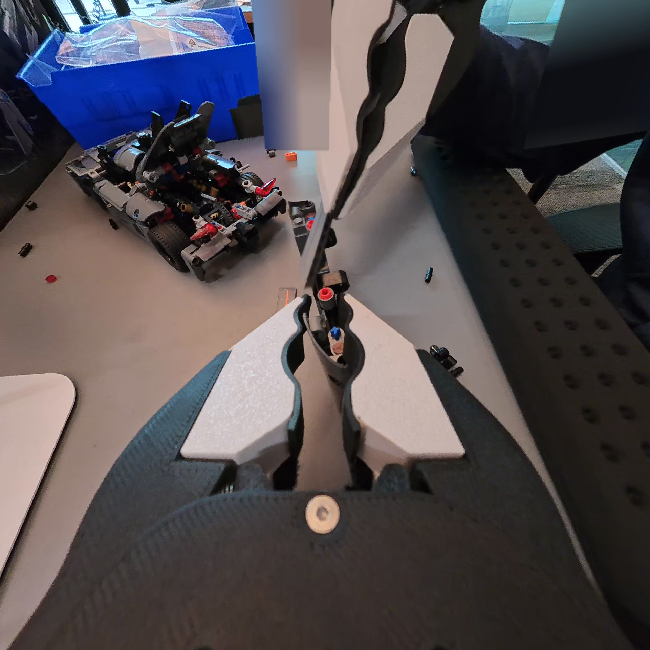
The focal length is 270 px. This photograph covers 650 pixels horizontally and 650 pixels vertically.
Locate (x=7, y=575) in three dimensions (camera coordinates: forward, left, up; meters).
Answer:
(0.155, 0.180, -0.142)

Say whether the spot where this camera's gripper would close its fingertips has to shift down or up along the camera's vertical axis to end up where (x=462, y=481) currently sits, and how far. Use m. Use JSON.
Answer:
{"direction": "down", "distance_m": 0.049}

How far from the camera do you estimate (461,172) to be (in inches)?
12.42

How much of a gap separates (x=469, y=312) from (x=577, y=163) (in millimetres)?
251

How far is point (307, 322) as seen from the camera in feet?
0.406

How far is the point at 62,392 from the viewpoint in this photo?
20.8 cm

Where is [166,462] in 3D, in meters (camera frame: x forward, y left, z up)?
(0.061, 0.036, -0.031)

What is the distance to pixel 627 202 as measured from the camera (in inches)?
10.15

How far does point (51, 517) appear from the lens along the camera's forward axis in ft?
0.554

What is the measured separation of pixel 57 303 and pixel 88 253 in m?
0.067

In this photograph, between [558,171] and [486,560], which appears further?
[558,171]

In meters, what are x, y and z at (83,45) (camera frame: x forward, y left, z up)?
(0.303, 0.268, 0.311)

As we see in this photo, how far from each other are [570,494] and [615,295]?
0.222 meters

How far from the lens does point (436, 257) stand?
0.903ft

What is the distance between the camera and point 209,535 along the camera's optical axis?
4.7 centimetres

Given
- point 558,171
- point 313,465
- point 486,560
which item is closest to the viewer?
point 486,560

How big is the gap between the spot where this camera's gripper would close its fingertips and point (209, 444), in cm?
10.1

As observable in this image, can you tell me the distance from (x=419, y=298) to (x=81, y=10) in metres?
3.979

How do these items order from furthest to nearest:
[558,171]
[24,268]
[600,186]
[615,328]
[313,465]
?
[600,186], [558,171], [24,268], [615,328], [313,465]

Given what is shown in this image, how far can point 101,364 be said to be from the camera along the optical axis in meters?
0.224

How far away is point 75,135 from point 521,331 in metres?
0.556

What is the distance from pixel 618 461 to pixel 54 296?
45.6 cm

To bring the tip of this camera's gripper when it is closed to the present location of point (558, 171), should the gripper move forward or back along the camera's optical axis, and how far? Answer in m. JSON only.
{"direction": "forward", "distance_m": 0.175}

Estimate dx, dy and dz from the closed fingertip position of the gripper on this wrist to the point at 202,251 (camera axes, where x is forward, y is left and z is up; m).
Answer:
(0.087, 0.108, 0.049)

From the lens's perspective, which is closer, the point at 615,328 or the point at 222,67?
the point at 615,328

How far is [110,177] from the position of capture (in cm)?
29.7
